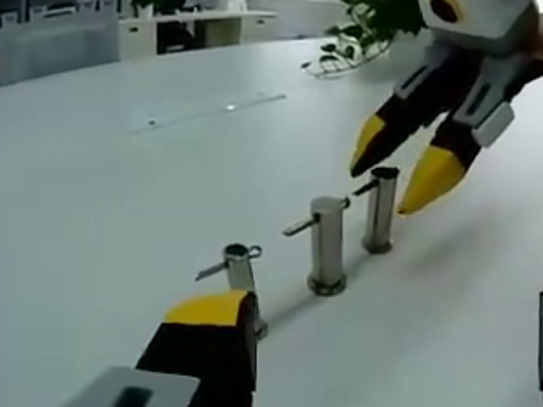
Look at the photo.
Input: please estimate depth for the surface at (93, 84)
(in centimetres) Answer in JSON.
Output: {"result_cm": 76.3}
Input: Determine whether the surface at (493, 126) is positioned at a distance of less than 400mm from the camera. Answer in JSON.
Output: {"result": true}
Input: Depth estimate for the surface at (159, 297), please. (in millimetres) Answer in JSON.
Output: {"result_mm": 244}
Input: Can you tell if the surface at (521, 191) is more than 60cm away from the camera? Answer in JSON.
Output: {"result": false}
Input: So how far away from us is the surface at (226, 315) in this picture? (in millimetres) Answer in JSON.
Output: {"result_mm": 102}
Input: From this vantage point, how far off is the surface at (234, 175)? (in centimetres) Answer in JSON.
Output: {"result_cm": 39.4}
